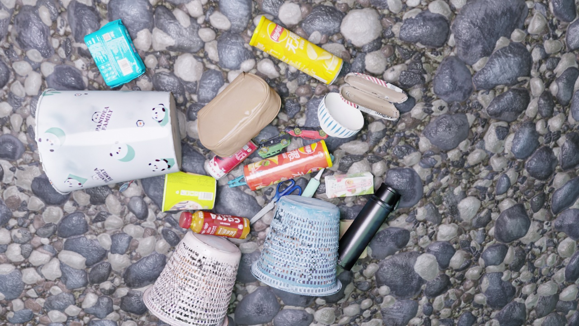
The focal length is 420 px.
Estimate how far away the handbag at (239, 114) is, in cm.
96.7
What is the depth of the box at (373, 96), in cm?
100.6
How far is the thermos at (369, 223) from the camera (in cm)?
109.6
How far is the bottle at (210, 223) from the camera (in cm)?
105.1
